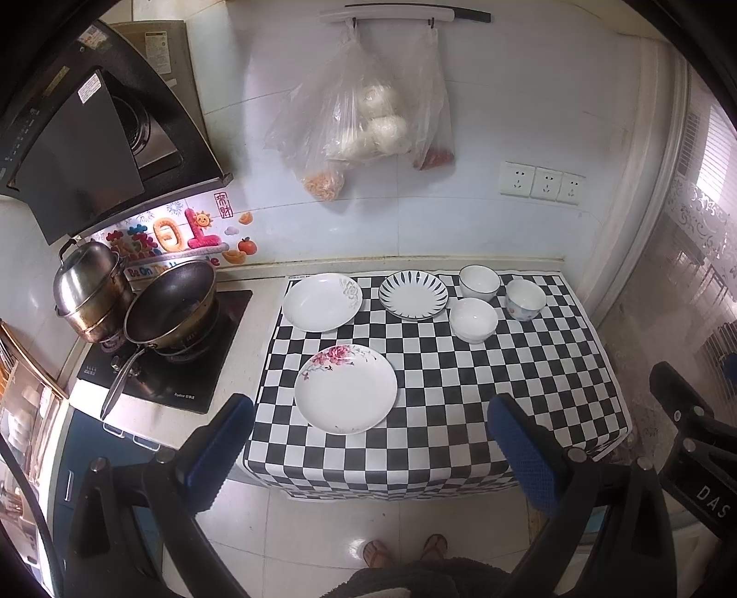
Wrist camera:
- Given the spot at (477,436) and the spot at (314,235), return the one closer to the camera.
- The spot at (477,436)
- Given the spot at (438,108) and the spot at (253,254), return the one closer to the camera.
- The spot at (438,108)
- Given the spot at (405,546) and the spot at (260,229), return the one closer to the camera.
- The spot at (260,229)
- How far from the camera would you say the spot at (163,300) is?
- About 677 mm
